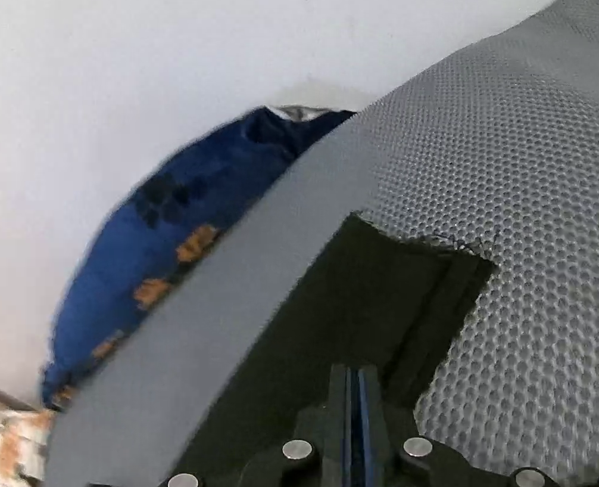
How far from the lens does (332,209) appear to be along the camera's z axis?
0.272 meters

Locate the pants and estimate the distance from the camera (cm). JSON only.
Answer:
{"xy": [380, 294], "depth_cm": 18.3}

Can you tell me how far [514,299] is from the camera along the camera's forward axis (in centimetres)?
13.2

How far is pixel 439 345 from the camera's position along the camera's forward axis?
0.144 meters

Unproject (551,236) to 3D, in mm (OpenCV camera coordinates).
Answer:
(111, -6, 134)

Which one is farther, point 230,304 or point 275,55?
point 275,55

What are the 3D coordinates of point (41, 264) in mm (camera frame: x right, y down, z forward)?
(-470, 25, 540)

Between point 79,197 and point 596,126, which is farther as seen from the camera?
point 79,197

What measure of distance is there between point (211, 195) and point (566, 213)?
0.320 m

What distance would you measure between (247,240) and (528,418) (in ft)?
0.942

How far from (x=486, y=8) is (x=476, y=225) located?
12.06 inches

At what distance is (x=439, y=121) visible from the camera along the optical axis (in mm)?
244

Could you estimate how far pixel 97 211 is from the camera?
0.477m

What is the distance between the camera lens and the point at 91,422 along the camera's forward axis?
44.6 centimetres

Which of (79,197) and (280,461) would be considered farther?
(79,197)

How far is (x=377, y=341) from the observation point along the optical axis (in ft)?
0.544

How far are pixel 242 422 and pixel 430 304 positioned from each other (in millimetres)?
119

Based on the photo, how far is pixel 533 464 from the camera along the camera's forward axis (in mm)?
88
